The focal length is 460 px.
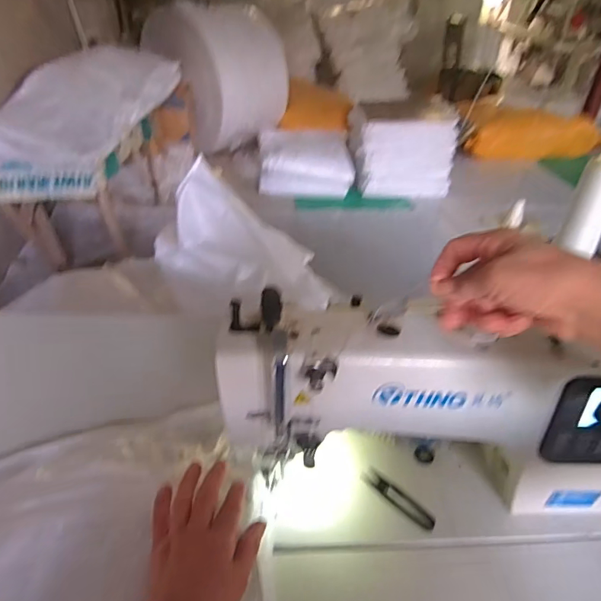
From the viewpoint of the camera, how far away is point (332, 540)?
474 mm

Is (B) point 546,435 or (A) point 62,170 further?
(A) point 62,170

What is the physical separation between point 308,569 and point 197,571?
111 millimetres

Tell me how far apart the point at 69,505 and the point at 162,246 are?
2.977ft

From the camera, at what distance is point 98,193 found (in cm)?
204.7

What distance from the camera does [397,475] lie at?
1.764ft

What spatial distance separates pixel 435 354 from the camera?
390 millimetres

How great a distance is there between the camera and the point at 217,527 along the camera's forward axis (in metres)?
0.436

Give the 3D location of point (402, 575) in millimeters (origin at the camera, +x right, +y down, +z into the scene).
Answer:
(103, 277, 434)

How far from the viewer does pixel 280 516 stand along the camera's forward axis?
0.498 metres

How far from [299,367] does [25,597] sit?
1.094 ft

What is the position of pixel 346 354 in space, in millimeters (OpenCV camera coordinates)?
(39, 46, 381)

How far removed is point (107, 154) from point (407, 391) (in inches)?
80.44

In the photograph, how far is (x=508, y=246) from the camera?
0.330m

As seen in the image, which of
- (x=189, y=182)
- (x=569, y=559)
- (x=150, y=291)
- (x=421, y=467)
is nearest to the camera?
(x=569, y=559)

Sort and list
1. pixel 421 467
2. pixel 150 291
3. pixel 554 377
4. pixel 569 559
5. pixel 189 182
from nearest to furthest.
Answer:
pixel 554 377
pixel 569 559
pixel 421 467
pixel 189 182
pixel 150 291

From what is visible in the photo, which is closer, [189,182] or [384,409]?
[384,409]

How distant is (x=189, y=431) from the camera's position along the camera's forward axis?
1.905ft

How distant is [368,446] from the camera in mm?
567

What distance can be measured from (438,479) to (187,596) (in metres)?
0.308

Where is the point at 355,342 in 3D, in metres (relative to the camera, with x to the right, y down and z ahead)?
(0.048, 0.038, 0.395)

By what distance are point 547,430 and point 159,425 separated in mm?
456

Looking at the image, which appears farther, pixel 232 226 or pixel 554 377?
pixel 232 226
